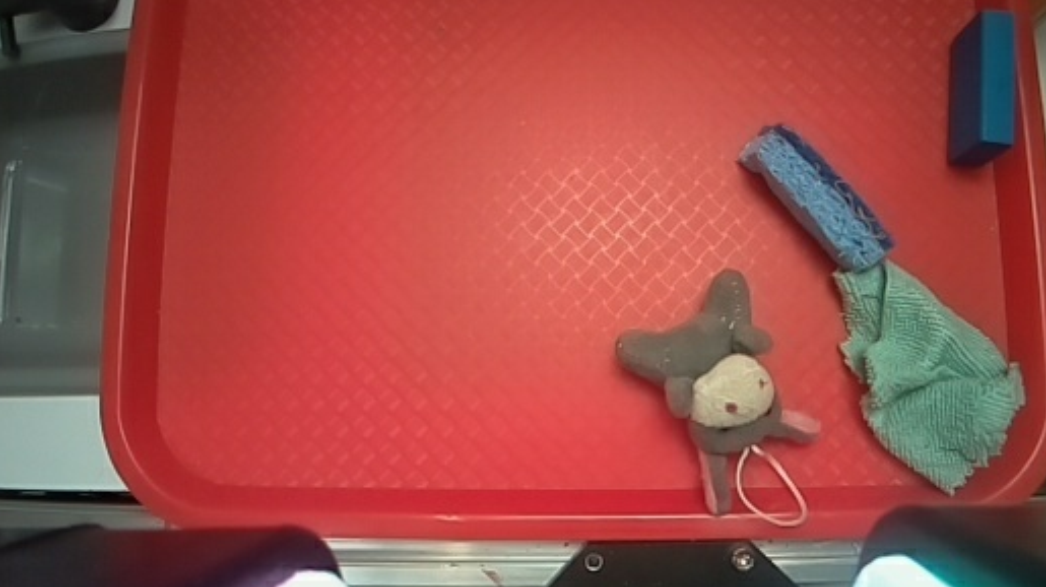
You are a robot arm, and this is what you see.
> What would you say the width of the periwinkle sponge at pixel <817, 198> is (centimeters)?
Approximately 2.5 cm.
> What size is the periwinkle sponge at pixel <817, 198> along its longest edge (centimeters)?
Approximately 7.5 cm.
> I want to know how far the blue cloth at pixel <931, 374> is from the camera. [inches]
It's roughly 10.9 in from the lens.
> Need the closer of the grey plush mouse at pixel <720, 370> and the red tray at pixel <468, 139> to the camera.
The grey plush mouse is the nearer one.
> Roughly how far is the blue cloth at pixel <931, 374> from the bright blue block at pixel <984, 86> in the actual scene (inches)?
Around 5.1 in, point to point.
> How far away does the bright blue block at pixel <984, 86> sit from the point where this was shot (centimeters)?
It's 28.3 cm away.
